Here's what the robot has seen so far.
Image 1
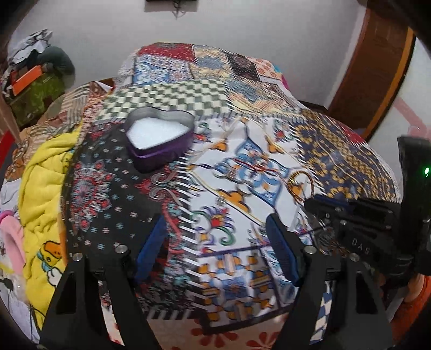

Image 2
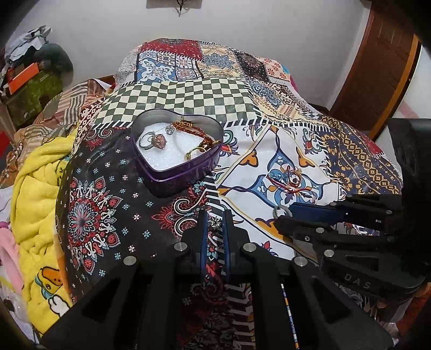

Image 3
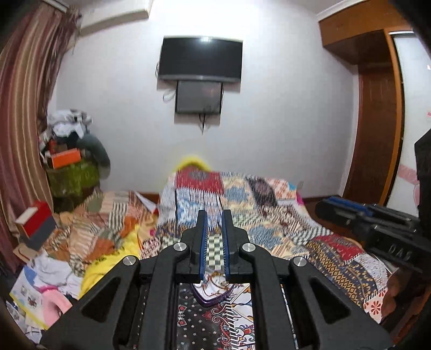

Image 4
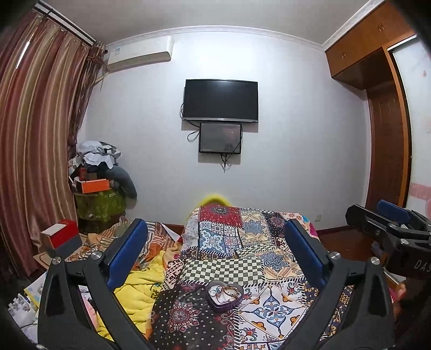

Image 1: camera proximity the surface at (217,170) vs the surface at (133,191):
The surface at (133,191).
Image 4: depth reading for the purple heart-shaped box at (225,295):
33.9 cm.
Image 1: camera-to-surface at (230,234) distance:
14.8 cm.
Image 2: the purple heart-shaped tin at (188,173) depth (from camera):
14.2 cm.
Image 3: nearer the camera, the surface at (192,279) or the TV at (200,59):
The surface at (192,279).
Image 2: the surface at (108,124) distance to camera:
17.6 cm.
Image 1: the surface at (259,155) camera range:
23.9 cm.
